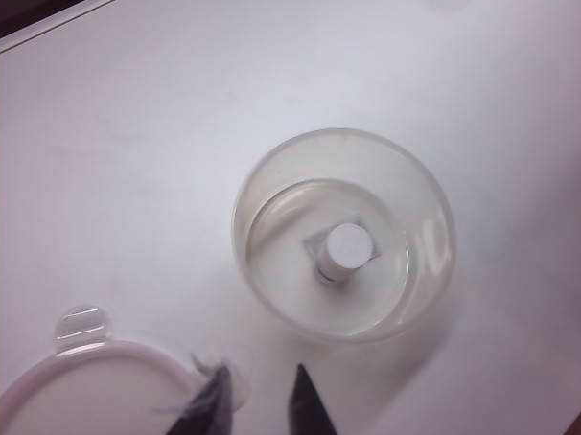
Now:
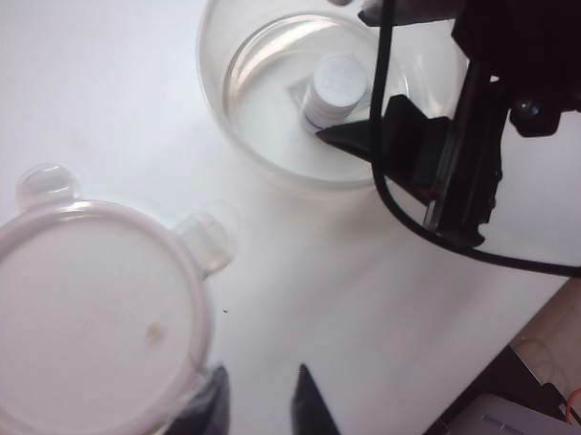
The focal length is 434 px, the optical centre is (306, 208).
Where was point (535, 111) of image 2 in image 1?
moved
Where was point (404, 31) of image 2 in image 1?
[403, 196]
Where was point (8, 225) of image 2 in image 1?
[44, 362]
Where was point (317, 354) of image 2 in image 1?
out of view
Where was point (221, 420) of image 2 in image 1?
on the gripper
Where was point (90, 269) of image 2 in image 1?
[112, 409]
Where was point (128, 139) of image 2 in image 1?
[161, 284]
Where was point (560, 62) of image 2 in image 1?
moved
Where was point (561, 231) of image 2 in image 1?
[555, 384]
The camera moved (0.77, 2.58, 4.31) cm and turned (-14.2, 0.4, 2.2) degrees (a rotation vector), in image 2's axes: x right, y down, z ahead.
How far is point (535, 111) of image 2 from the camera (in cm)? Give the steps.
In image 1: it moved, so can't triangulate
Depth by eye ≈ 16.3 cm
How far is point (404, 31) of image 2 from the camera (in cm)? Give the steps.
In image 1: (403, 196)
Lens distortion: small
Without the rotation = (403, 196) rotated by (14.2, -0.4, -2.2) degrees = (401, 82)
Parallax in y = 82 - 31 = 51 px
Pixels from centre = 82 - 208 = -126 px
Depth = (focal length * move down - pixels from centre * move ahead) / parallax = (434 * 2.58 - (-126) * 4.31) / 51 = (1119.72 - (-543.06)) / 51 = 1662.78 / 51 = 32.6 cm
